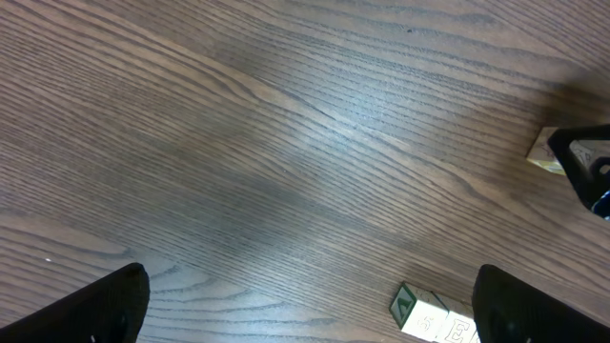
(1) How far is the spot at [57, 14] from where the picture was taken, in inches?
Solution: Roughly 8.4 inches from the viewpoint.
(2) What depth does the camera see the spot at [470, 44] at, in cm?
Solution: Maybe 24.6 centimetres.
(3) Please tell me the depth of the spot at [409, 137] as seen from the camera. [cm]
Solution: It's about 25.3 centimetres away.
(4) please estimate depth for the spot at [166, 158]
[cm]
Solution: About 23.6 centimetres from the camera.
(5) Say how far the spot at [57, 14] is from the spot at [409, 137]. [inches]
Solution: roughly 10.7 inches
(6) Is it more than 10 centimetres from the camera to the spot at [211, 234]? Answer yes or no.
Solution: yes
